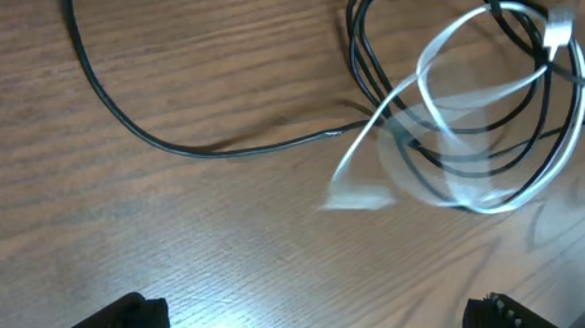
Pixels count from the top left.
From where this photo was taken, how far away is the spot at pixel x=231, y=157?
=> Approximately 0.297 m.
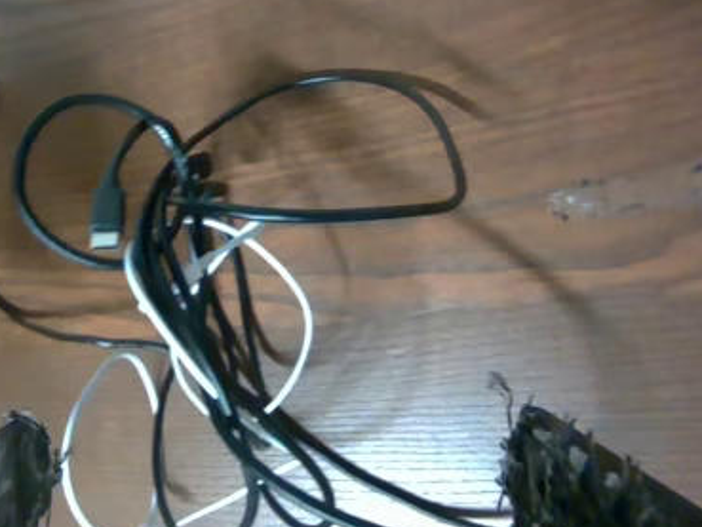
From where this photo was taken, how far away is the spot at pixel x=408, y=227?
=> Approximately 0.313 m.
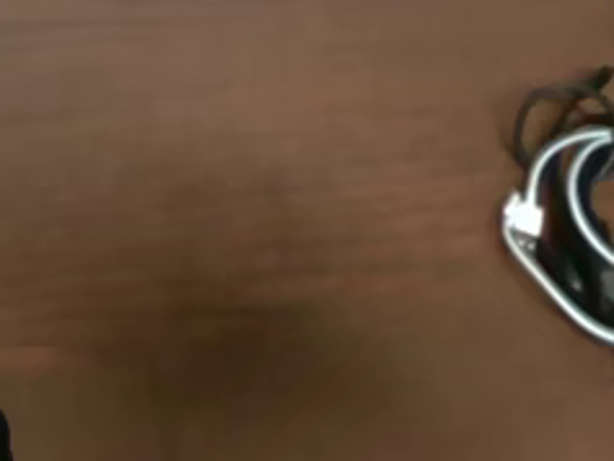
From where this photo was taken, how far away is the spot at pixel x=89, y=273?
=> Approximately 0.415 m.
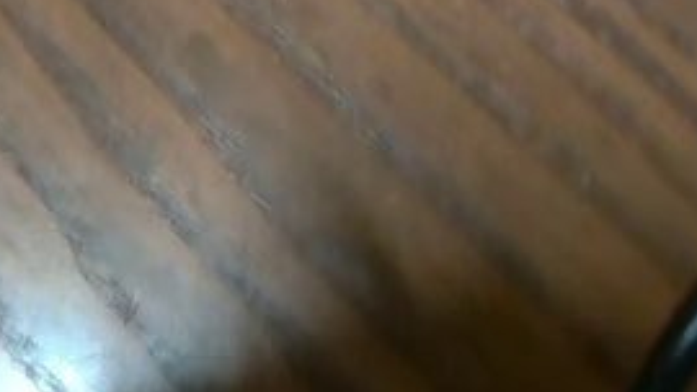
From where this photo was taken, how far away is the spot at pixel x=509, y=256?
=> Approximately 0.100 m.
